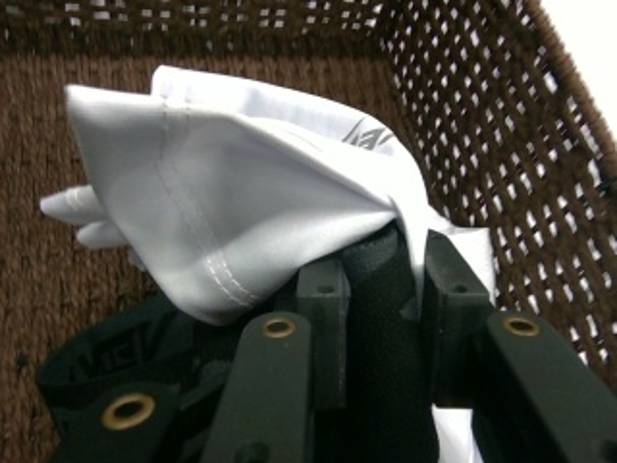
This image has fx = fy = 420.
Q1. Nearer to camera: the cloth seen at column 222, row 193, or the basket wall seen at column 550, row 193?
A) the basket wall
B) the cloth
A1. B) the cloth

Q2. Depth comparison between pixel column 230, row 280 and pixel column 280, row 357: which is farther?
A) pixel column 230, row 280
B) pixel column 280, row 357
A2. A) pixel column 230, row 280

Q3. How much distance separates the camera from pixel column 58, row 334?
A) 0.192 metres
B) 0.119 metres
A3. A) 0.192 metres

Q4. How much greater is the camera distance to pixel column 0, row 409 than to pixel column 195, row 431?
A) 0.035 metres
B) 0.116 metres
C) 0.064 metres
A4. B) 0.116 metres

